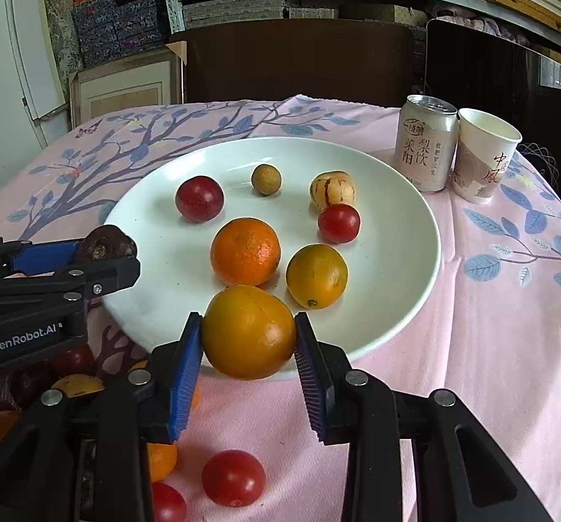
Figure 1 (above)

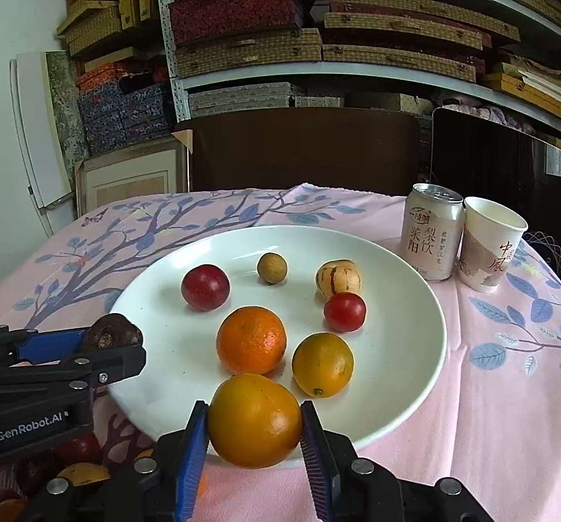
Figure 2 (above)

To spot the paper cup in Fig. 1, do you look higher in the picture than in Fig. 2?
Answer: Yes
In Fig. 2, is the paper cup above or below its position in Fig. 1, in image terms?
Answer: Below
